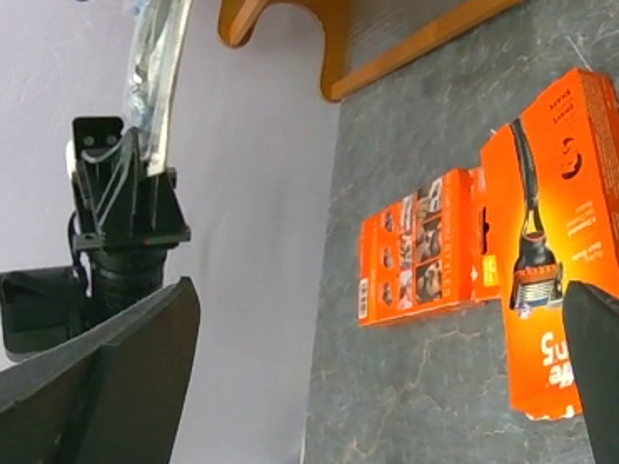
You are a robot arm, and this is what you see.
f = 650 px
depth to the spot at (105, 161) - 19.0 inches.
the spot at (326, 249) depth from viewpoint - 30.8 inches.
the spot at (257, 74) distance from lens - 32.6 inches.
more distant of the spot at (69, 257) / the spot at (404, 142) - The spot at (69, 257).
